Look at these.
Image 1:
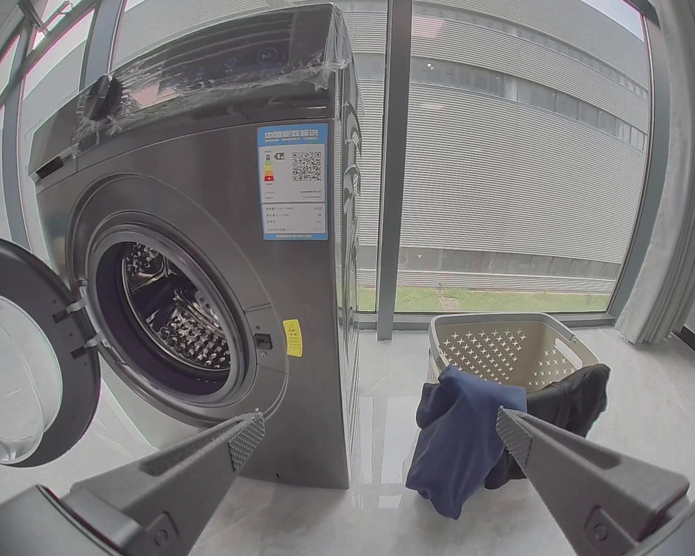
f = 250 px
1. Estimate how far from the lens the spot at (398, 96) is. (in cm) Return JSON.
{"value_cm": 69.3}
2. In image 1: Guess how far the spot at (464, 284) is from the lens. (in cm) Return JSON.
{"value_cm": 109.0}
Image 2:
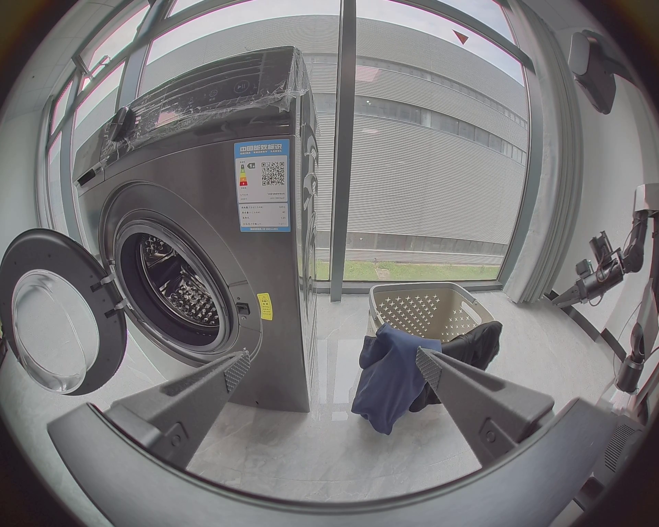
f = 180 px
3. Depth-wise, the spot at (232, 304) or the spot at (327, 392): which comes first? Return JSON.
{"value": "spot at (232, 304)"}
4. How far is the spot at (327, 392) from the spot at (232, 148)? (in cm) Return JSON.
{"value_cm": 72.3}
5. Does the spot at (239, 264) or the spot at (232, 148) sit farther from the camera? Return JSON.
{"value": "spot at (239, 264)"}
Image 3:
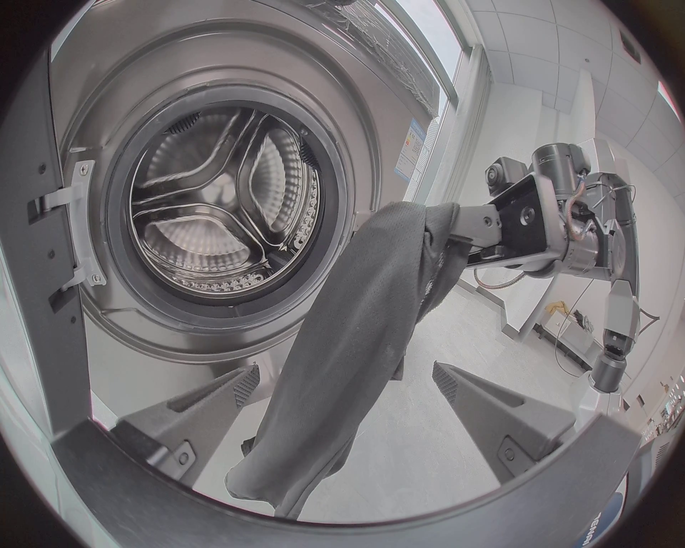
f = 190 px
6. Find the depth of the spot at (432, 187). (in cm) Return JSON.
{"value_cm": 165.8}
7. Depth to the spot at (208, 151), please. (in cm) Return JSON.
{"value_cm": 31.1}
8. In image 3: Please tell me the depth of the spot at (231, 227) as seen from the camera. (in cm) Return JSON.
{"value_cm": 43.9}
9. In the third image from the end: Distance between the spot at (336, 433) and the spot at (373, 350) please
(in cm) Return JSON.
{"value_cm": 64.6}
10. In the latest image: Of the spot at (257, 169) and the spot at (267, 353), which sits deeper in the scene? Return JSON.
{"value": "spot at (257, 169)"}
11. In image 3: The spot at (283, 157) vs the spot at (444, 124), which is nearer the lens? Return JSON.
{"value": "spot at (283, 157)"}
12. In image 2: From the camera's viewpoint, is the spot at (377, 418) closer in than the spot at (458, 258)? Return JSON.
{"value": true}
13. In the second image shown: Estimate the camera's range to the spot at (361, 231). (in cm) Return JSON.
{"value_cm": 102.5}
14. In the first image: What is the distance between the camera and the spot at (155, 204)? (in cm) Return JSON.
{"value_cm": 25.8}
